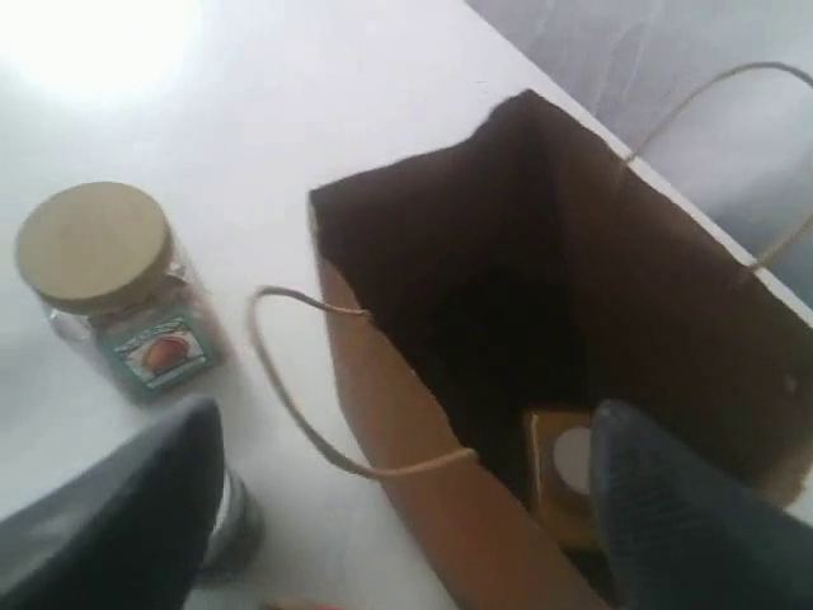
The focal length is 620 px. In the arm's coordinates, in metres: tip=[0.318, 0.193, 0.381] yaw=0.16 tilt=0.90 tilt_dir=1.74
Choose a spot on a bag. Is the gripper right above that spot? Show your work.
Bag: at (382, 369)
Where the gripper would land: (392, 602)
Gap right in the picture ≈ -0.007 m
Gap up in the picture ≈ 0.074 m
Picture right, in the arm's axes = (cos(yaw), sin(yaw)) = (cos(0.16), sin(0.16)) = (0.987, 0.159)
Picture up, in the arm's axes = (-sin(yaw), cos(yaw)) = (-0.159, 0.987)
Move = gap right · picture right + gap up · picture up = -0.007 · (0.987, 0.159) + 0.074 · (-0.159, 0.987) = (-0.019, 0.072) m
Target = tip + move = (0.318, 0.193) + (-0.019, 0.072) = (0.299, 0.265) m
Distance to move = √((-0.019)² + 0.072²) = 0.074 m
Lined up (within 0.02 m)? 0.074 ≥ 0.02, so no
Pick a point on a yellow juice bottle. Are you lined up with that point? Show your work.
Yellow juice bottle: at (565, 477)
Where the gripper would land: (392, 602)
Gap right in the picture ≈ 0.095 m
Gap up in the picture ≈ 0.053 m
Picture right, in the arm's axes = (cos(yaw), sin(yaw)) = (cos(0.16), sin(0.16)) = (0.987, 0.159)
Picture up, in the arm's axes = (-sin(yaw), cos(yaw)) = (-0.159, 0.987)
Move = gap right · picture right + gap up · picture up = 0.095 · (0.987, 0.159) + 0.053 · (-0.159, 0.987) = (0.085, 0.067) m
Target = tip + move = (0.318, 0.193) + (0.085, 0.067) = (0.403, 0.260) m
Distance to move = √(0.085² + 0.067²) = 0.108 m
Lined up (within 0.02 m)? 0.108 ≥ 0.02, so no
